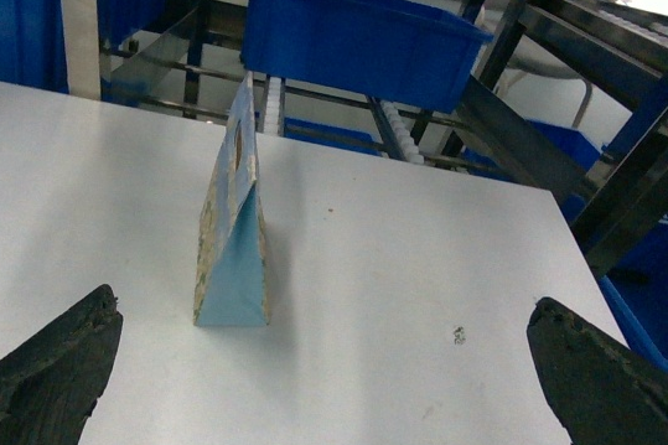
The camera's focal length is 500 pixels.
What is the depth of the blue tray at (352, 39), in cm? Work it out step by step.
Real span ≈ 43.7 cm
Endpoints: (247, 16), (472, 66)
Span in the image = √((472 - 247)² + (66 - 16)²) = 230 px
Depth = focal length · real span / span in the image = 500 · 43.7 / 230 = 95.0 cm
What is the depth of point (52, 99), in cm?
55.8
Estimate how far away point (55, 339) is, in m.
0.08
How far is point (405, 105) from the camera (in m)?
1.10
